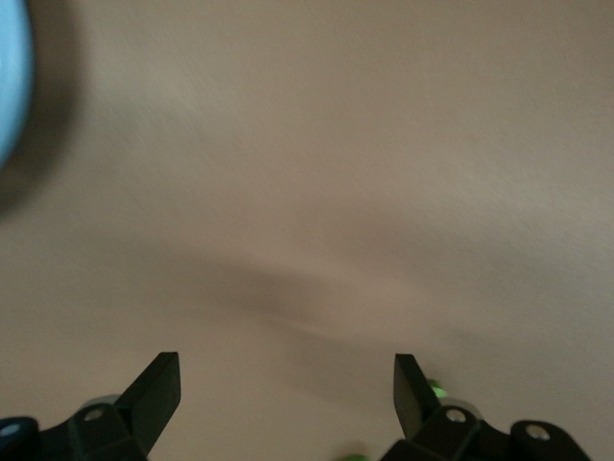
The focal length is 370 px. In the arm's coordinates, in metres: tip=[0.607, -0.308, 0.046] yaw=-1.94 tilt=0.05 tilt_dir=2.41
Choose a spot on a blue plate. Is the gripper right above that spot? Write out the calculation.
Blue plate: at (15, 31)
Going straight down, the gripper lands at: (294, 329)
Offset right in the picture ≈ -0.119 m
Offset up in the picture ≈ 0.155 m
Picture right, in the arm's axes = (cos(yaw), sin(yaw)) = (cos(-1.94), sin(-1.94)) = (-0.361, -0.933)
Picture up, in the arm's axes = (-sin(yaw), cos(yaw)) = (0.933, -0.361)
Move = offset right × picture right + offset up × picture up = -0.119 × (-0.361, -0.933) + 0.155 × (0.933, -0.361) = (0.188, 0.055) m
New position = tip + move = (0.607, -0.308) + (0.188, 0.055) = (0.795, -0.253) m
Distance to move = √(0.188² + 0.055²) = 0.196 m
Lined up (within 0.02 m)? 0.196 ≥ 0.02, so no
